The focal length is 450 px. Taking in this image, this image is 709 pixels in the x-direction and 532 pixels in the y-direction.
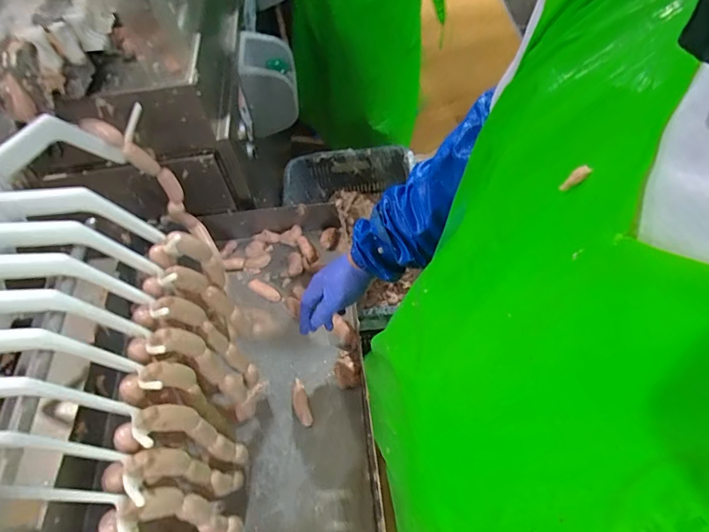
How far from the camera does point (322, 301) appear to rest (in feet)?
2.026

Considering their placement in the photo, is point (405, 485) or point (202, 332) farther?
point (202, 332)

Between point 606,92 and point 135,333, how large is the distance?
434 mm

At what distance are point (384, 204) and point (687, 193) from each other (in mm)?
417

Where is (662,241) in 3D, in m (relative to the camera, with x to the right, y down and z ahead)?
(0.114, -0.009, 0.162)

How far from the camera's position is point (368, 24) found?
1.136m

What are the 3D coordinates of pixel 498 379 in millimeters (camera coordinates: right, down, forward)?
(76, 60, 233)

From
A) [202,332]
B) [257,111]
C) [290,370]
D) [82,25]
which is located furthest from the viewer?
[257,111]

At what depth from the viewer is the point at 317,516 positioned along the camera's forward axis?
61.9 centimetres

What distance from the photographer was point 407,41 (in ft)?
4.008

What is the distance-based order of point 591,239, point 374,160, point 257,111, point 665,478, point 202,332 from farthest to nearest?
point 374,160, point 257,111, point 202,332, point 591,239, point 665,478

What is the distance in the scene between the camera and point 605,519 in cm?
18.0

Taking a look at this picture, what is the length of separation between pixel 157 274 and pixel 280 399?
1.059ft

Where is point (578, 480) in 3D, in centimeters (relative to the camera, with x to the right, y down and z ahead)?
(9.7, 9.3, 19.2)

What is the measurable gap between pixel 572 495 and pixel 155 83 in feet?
2.284

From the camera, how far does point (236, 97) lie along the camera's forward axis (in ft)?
2.689

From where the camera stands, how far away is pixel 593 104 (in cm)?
20.1

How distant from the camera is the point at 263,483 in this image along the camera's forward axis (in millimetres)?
653

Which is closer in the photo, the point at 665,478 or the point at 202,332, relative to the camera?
the point at 665,478

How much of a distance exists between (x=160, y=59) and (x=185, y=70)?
0.115 ft

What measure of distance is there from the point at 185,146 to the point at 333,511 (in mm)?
595

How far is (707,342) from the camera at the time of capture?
0.479 ft

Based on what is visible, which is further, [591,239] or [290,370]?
[290,370]
